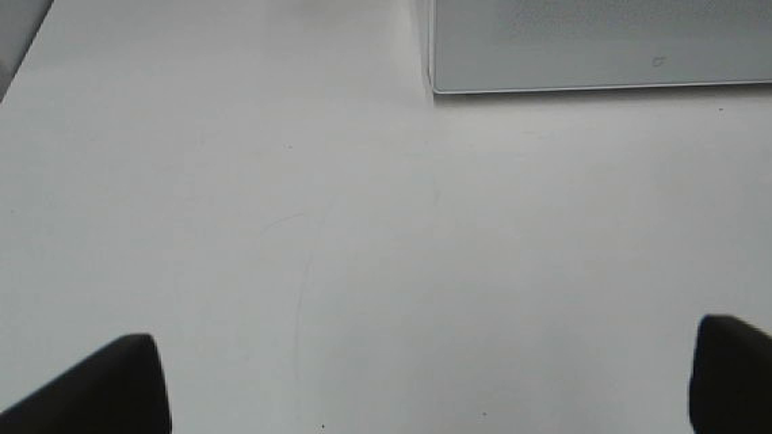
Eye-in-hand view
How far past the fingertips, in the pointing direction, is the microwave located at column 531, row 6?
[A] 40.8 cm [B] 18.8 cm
[A]
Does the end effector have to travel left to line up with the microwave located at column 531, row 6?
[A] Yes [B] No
[B]
